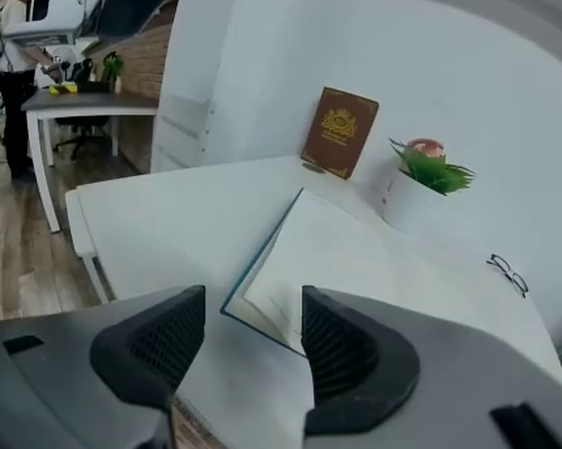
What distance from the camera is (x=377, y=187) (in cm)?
53.7

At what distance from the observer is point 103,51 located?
136.0 centimetres

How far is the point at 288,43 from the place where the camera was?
0.492 m

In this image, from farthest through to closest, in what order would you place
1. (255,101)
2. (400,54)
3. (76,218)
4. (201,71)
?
(255,101) > (201,71) > (76,218) > (400,54)

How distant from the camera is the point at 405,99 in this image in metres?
0.416

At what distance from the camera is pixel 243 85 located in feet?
1.818

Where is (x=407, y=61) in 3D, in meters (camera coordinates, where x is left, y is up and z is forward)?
(-0.347, 0.397, 0.372)

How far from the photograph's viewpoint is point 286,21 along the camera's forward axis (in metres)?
0.457

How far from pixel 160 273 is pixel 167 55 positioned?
0.914 metres

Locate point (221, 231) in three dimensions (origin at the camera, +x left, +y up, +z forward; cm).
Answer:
(6.7, -0.9, 22.0)

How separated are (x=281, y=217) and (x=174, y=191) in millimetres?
156

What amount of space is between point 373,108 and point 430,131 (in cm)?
16.1

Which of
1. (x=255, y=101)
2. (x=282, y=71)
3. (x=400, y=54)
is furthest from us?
(x=255, y=101)

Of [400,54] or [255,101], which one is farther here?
[255,101]

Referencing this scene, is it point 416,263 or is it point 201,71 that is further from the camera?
point 201,71

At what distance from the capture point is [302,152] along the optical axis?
56.5cm

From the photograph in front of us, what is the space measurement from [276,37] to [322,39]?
0.571 ft

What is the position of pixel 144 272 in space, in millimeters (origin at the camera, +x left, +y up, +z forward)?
(112, -44, 142)

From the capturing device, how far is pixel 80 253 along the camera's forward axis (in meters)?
0.350

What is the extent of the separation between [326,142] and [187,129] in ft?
1.495

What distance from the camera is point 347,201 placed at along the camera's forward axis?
41.1cm

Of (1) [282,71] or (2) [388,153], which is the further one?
(1) [282,71]

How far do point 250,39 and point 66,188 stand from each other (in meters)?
1.669
